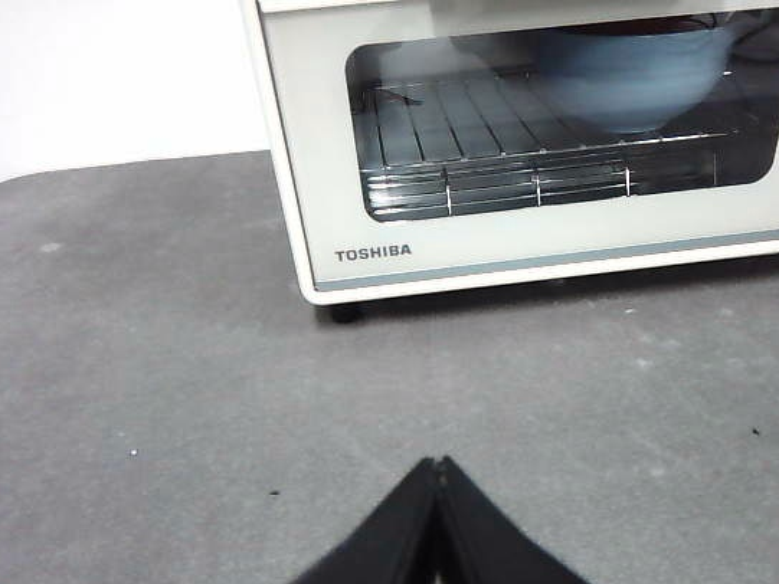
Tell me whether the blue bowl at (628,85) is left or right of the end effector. right
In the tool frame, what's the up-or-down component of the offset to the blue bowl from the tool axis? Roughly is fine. 0.08m up
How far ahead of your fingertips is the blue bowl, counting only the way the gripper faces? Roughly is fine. approximately 0.24m
